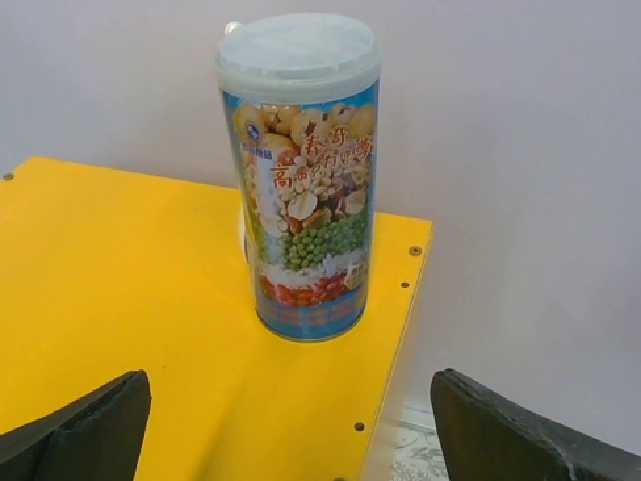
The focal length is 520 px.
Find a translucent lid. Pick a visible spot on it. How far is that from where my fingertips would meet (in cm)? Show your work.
Where the fingertips would meet: pixel (291, 380), depth ≈ 14.9 cm
Translucent lid: pixel (290, 59), depth ≈ 18.7 cm
Ahead = object depth - fingertip depth = 18.7 - 14.9 = 3.8 cm
Right of the fingertips ≈ 0.0 cm
Down from the fingertips ≈ -11.2 cm
Total distance = sqrt(ahead^2 + right^2 + down^2) = sqrt(3.8^2 + 0.0^2 + (-11.2)^2) = 11.8 cm
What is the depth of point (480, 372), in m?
0.57
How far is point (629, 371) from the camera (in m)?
0.50
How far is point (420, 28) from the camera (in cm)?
34.8
